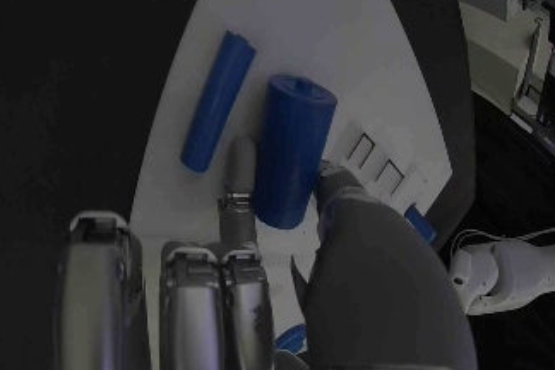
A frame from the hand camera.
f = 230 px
[request] the thinner blue peg at x=218, y=101 how wide
[reply] Probably around 13 mm.
[request] How much distance lies between the thinner blue peg at x=218, y=101 and the thick blue cylinder at x=293, y=149, point to point?
[reply] Somewhere around 38 mm.
[request] How far away from the viewer does the thick blue cylinder at x=293, y=149 sit?
[reply] About 104 mm.
